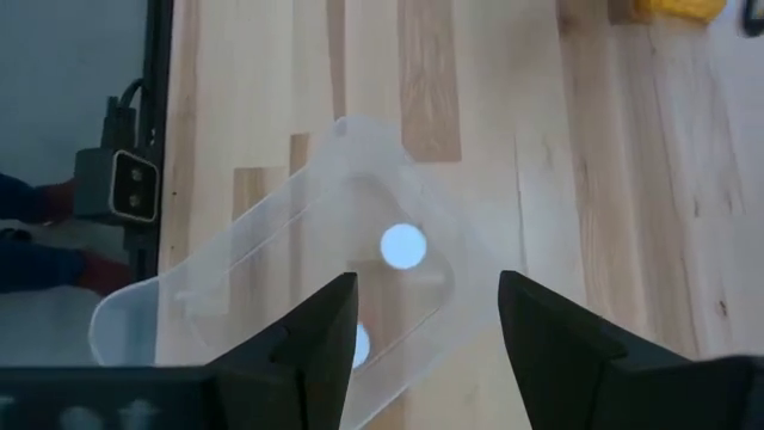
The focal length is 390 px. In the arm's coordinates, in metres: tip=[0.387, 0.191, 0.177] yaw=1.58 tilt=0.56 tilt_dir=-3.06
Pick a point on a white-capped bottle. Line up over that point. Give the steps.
White-capped bottle: pixel (404, 246)
Spot straight below the gripper: (414, 292)
Offset right in the picture ≈ -0.007 m
Offset up in the picture ≈ 0.025 m
Picture right, in the arm's axes = (cos(yaw), sin(yaw)) = (cos(1.58), sin(1.58)) = (-0.009, 1.000)
Picture up, in the arm's axes = (-sin(yaw), cos(yaw)) = (-1.000, -0.009)
Move = offset right × picture right + offset up × picture up = -0.007 × (-0.009, 1.000) + 0.025 × (-1.000, -0.009) = (-0.025, -0.007) m
New position = tip + move = (0.387, 0.191) + (-0.025, -0.007) = (0.362, 0.184) m
Distance to move = √((-0.025)² + (-0.007)²) = 0.026 m
Lined up already (within 0.02 m)? 0.026 ≥ 0.02, so no
